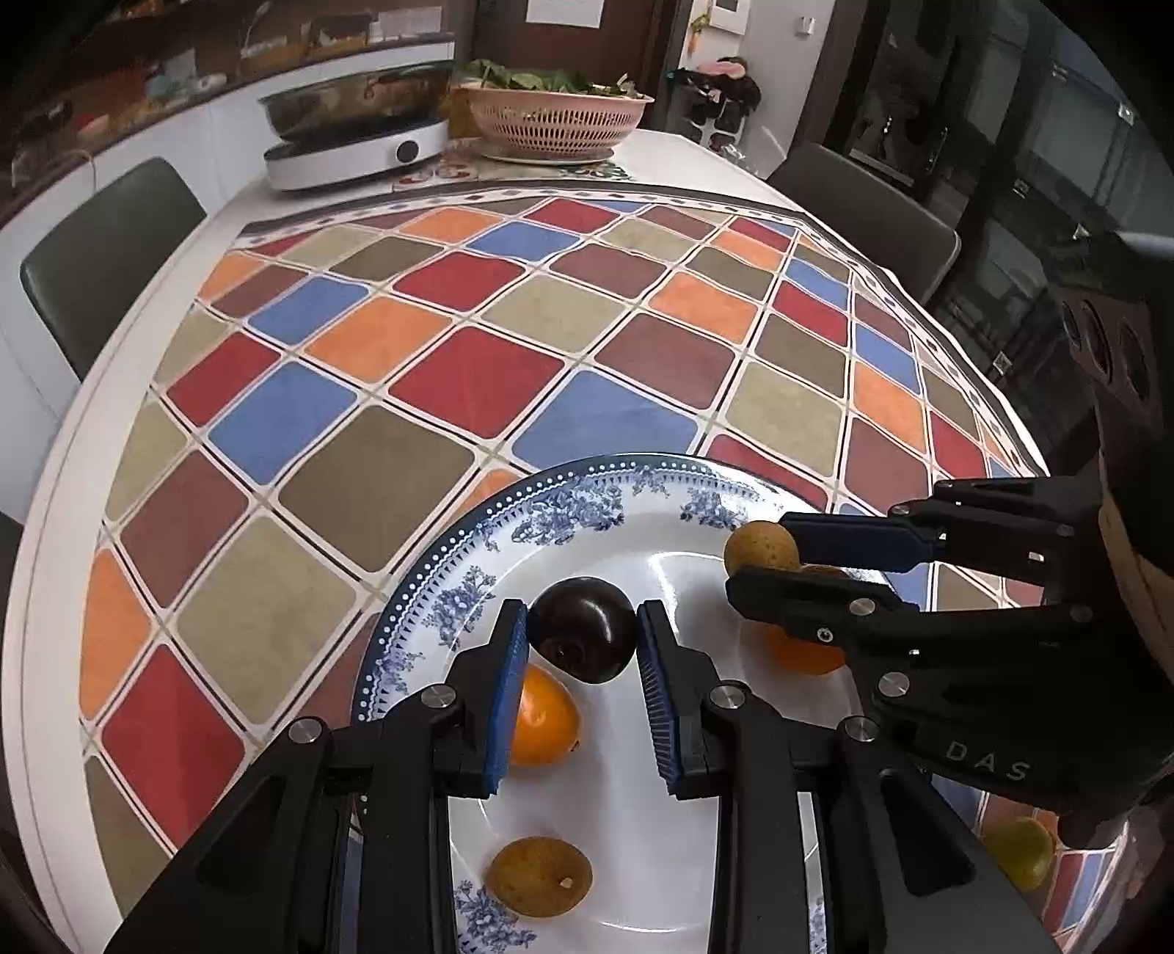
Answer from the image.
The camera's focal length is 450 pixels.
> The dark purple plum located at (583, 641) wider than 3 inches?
no
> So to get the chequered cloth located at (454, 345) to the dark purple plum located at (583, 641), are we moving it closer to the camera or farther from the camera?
closer
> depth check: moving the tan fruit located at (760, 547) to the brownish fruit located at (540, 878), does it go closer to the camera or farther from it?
closer
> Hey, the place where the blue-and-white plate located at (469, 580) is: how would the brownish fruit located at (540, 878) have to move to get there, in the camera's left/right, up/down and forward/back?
1.1 inches left; 2.8 inches up; 2.4 inches forward
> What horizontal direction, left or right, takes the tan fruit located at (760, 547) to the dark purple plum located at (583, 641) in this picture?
left
